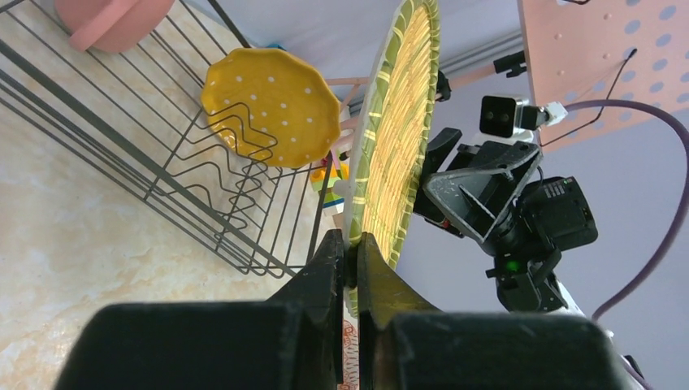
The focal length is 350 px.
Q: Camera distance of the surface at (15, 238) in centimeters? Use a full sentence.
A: Seen from the camera, the surface at (15, 238) lies at a depth of 29.8 centimeters.
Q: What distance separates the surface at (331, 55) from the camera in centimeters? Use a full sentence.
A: The surface at (331, 55) is at a depth of 83.3 centimeters.
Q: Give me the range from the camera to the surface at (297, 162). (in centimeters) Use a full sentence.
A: Seen from the camera, the surface at (297, 162) lies at a depth of 55.4 centimeters.
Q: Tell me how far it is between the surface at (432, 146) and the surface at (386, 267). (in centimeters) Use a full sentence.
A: The estimated distance from the surface at (386, 267) to the surface at (432, 146) is 28.3 centimeters.
